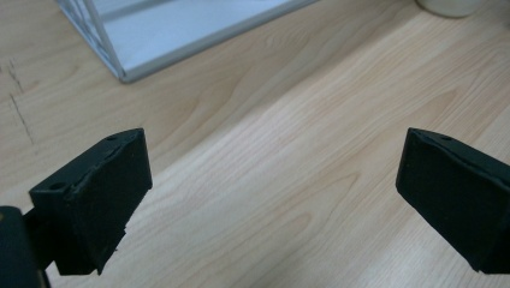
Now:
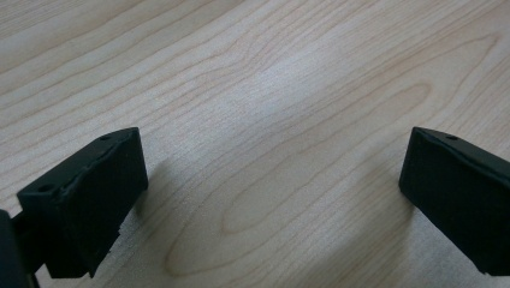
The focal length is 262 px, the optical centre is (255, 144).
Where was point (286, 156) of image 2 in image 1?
[208, 277]
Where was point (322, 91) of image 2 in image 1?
[237, 223]
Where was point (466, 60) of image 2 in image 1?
[336, 193]
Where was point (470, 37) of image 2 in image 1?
[341, 175]
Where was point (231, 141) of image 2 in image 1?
[170, 266]
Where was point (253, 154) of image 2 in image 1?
[184, 276]
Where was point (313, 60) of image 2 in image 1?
[232, 198]
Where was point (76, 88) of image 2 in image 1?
hidden
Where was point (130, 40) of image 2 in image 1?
hidden
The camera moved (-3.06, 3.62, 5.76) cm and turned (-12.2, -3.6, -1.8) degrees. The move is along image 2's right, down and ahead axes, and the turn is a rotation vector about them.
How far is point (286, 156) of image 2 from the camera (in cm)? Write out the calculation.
Match in image 1: (208, 277)
Lens distortion: small
Corrected for the turn = (208, 277) rotated by (12.2, 3.6, 1.8) degrees = (225, 211)
Shift in x = 225 - 286 = -61 px
Pixels from centre = 225 - 255 = -30 px
Depth = (focal length × move right - pixels from centre × move ahead) / shift = (262 × (-3.06) - (-30) × 5.76) / (-61) = (-801.72 - (-172.8)) / (-61) = -628.92 / (-61) = 10.3 cm
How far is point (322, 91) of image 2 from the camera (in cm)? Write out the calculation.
Match in image 1: (237, 223)
Lens distortion: small
Corrected for the turn = (237, 223) rotated by (12.2, 3.6, 1.8) degrees = (252, 165)
Shift in y = 165 - 91 = 74 px
Pixels from centre = 165 - 144 = 21 px
Depth = (focal length × move down - pixels from centre × move ahead) / shift = (262 × 3.62 - 21 × 5.76) / 74 = (948.44 - 120.96) / 74 = 827.48 / 74 = 11.2 cm
